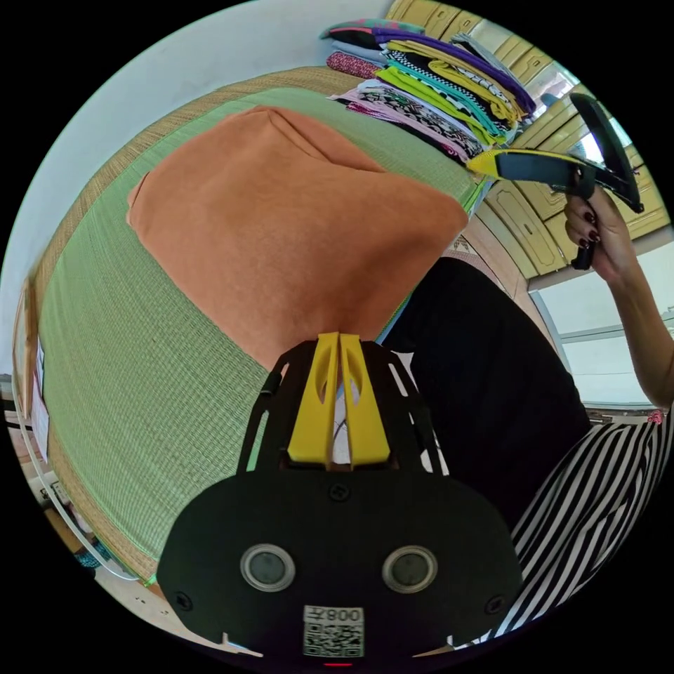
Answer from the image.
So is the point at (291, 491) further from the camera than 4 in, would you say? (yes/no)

No.

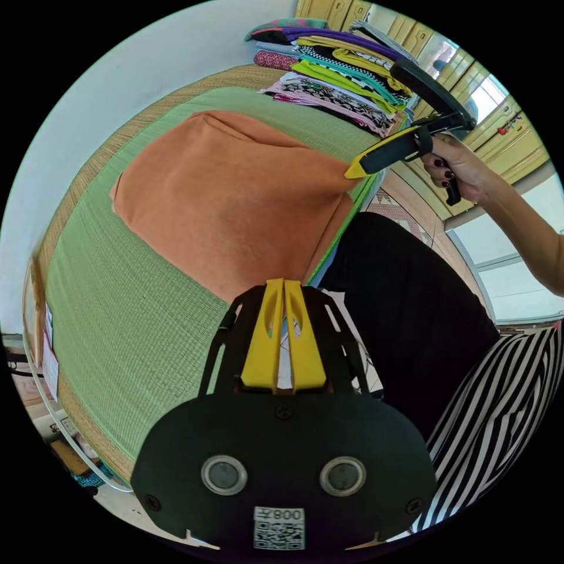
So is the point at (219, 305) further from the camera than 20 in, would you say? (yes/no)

No.

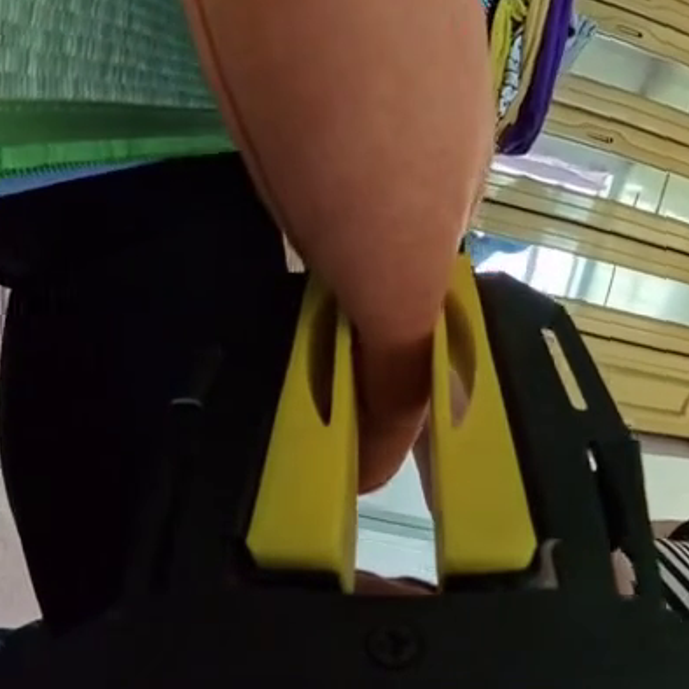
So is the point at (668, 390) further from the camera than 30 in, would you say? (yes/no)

Yes.

